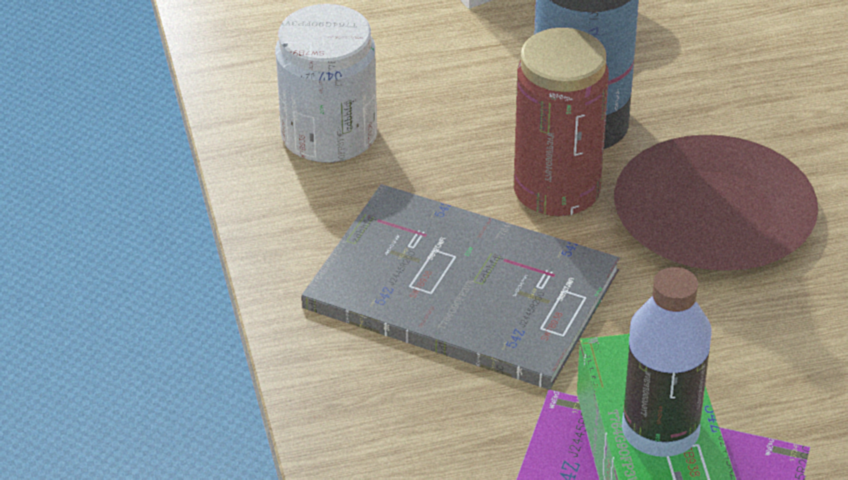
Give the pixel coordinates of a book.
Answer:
[463,285]

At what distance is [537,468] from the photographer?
5.397 ft

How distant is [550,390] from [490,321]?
0.344ft

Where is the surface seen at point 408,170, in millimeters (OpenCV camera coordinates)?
(-14, -61, 1941)

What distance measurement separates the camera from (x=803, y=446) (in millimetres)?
1660

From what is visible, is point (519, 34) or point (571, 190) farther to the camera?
point (519, 34)

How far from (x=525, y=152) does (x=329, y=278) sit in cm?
19.8

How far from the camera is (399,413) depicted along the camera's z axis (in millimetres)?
1731

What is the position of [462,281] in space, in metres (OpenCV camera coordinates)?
(0.032, 0.034, 1.818)

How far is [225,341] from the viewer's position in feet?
9.466

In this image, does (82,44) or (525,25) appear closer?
(525,25)

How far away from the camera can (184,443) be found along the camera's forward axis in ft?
9.041

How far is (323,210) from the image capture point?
190.4 cm

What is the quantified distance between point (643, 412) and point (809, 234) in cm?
37.4

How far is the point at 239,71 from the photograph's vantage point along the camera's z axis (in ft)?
6.705

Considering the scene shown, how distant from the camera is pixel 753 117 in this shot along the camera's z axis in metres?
1.993

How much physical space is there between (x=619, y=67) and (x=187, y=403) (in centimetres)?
107.5
